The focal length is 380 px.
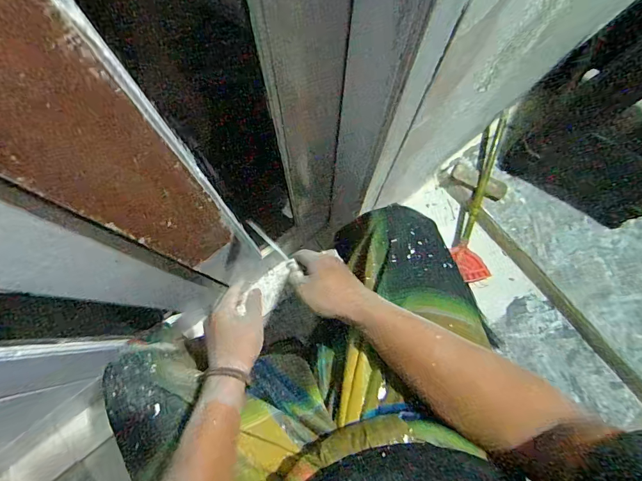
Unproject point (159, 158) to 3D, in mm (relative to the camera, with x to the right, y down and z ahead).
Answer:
(-142, -72, 329)

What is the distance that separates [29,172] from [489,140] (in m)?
1.182

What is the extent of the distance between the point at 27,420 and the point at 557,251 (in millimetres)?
1577

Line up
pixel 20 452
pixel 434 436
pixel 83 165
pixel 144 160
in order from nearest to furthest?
pixel 83 165 < pixel 144 160 < pixel 434 436 < pixel 20 452

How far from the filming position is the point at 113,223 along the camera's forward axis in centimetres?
35.7

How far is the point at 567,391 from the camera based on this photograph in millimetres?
1059

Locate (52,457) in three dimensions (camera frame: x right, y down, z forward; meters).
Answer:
(-0.759, 0.615, 1.051)

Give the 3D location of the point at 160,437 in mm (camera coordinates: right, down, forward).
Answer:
(-203, 249, 471)

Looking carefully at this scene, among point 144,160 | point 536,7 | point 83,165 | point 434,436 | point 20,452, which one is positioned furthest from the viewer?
point 20,452

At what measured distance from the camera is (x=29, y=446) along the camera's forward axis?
102.0 centimetres

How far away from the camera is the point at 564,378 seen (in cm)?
106.6

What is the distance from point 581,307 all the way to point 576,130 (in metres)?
0.489

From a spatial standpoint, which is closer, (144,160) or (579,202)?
(144,160)

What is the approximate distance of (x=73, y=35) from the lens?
196mm

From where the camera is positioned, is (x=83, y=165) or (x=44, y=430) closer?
(x=83, y=165)

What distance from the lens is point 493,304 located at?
3.620ft

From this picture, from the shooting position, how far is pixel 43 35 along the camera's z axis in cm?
18.7

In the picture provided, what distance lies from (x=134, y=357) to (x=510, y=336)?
38.44 inches

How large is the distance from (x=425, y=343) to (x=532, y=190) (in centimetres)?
97.2

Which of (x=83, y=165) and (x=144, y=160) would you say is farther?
(x=144, y=160)

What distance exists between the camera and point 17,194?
0.255m

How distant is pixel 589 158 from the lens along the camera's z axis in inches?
41.55

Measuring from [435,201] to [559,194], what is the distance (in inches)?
14.46
